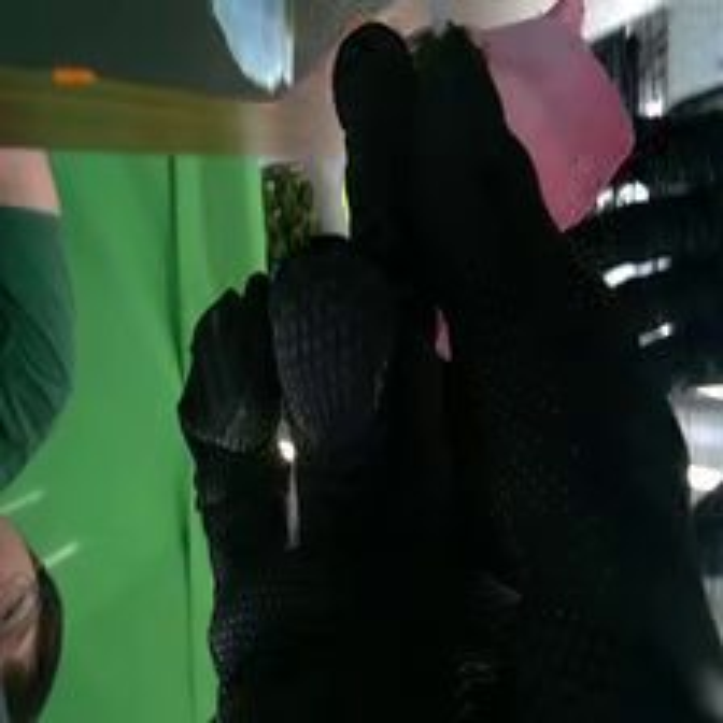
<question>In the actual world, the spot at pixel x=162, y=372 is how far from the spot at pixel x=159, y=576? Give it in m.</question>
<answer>Roughly 0.394 m.</answer>
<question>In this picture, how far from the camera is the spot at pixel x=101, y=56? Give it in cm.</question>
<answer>Roughly 24.4 cm.</answer>
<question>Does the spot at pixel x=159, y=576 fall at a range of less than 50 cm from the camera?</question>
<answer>No.</answer>
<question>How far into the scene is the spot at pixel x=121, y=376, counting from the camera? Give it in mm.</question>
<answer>Roughly 1121 mm.</answer>
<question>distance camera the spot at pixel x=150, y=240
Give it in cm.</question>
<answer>Roughly 115.3 cm.</answer>
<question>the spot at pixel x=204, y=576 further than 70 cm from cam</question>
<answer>Yes.</answer>
